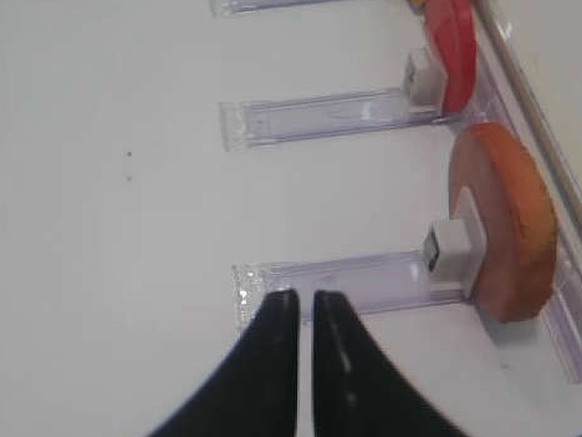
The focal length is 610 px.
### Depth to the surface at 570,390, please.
about 30.3 centimetres

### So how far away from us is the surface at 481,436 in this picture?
about 29.5 centimetres

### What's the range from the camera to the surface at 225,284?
about 34.2 centimetres

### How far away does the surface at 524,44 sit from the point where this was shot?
about 42.7 centimetres

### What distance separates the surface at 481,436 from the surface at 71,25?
about 39.9 centimetres

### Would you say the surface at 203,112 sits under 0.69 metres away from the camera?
yep

